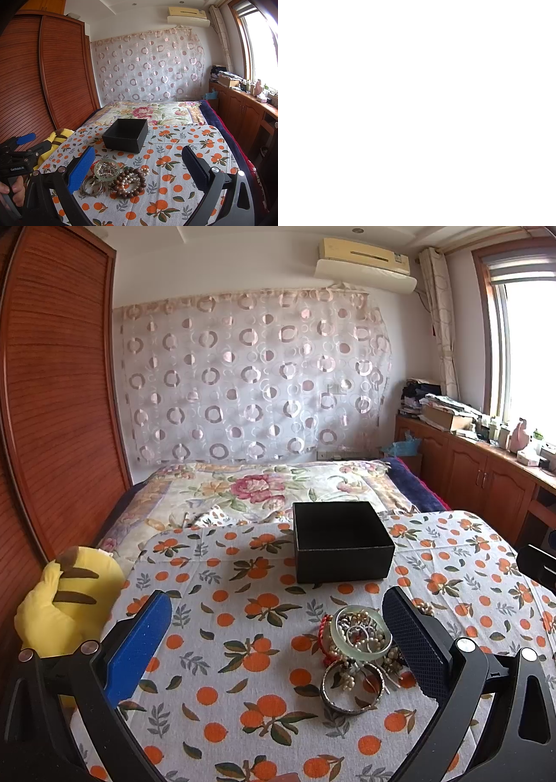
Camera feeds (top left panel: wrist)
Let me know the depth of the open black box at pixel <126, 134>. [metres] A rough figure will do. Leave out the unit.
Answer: 0.4
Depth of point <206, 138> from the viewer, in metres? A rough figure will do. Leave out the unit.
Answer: 0.3
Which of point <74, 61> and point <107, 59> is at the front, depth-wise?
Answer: point <74, 61>
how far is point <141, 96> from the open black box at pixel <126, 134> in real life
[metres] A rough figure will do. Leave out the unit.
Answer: 1.9
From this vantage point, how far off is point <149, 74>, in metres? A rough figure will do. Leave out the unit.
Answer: 2.0
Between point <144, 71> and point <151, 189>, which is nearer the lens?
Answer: point <151, 189>
